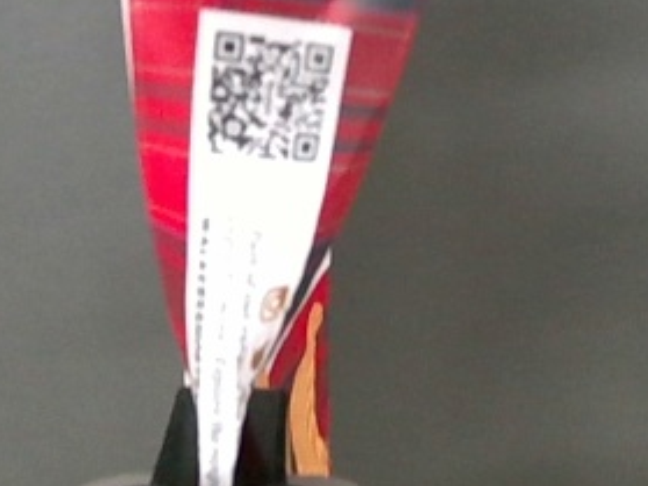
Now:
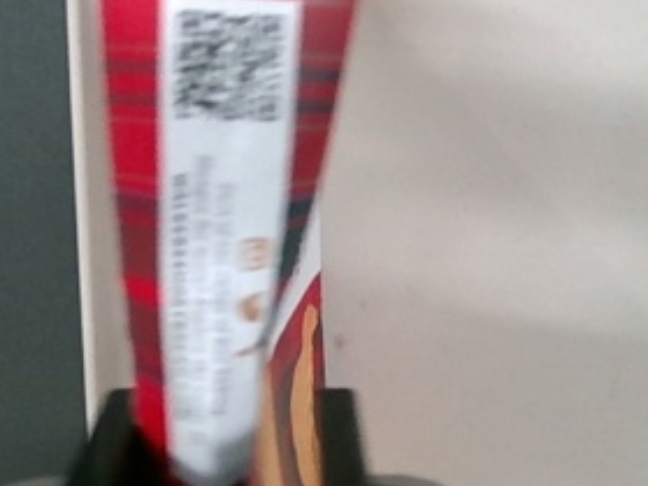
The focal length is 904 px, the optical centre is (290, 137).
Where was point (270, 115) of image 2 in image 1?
moved
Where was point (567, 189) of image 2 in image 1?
out of view
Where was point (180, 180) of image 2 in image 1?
moved
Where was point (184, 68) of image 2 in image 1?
moved
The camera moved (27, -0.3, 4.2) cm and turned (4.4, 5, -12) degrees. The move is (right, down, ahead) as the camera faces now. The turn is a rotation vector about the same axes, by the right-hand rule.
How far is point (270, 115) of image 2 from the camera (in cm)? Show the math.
Same point in image 1: it moved, so can't triangulate
Depth ≈ 13.6 cm
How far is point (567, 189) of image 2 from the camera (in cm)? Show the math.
Same point in image 1: out of view, so can't triangulate
Depth ≈ 24.6 cm
